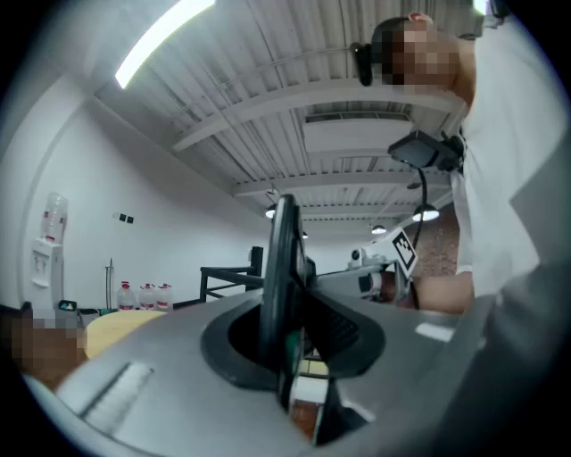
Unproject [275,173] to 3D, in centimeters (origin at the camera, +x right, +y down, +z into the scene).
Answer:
(-23.7, -115.4, 272.6)

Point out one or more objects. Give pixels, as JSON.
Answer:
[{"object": "calculator", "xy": [284, 269]}]

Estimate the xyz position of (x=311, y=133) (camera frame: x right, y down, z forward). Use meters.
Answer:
(0.307, -1.144, 1.416)

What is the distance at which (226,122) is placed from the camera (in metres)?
1.30

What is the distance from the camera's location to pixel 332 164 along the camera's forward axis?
7.652 ft

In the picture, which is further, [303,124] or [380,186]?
[380,186]

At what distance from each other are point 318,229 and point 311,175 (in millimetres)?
3167

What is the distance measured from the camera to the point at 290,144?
1.93 metres

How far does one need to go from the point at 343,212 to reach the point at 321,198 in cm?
93.2

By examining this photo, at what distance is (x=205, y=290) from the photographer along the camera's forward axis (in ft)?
3.48

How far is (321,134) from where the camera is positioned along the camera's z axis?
4.632 feet

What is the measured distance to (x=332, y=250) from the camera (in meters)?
5.22

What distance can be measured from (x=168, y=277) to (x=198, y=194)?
5.031 ft

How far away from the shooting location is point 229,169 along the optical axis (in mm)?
2562

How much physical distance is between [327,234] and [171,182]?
17.030 ft

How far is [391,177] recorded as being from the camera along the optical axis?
2242 millimetres

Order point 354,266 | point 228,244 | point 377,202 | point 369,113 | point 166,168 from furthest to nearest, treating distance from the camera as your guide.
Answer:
point 377,202
point 228,244
point 166,168
point 369,113
point 354,266

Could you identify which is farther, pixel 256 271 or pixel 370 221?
pixel 370 221
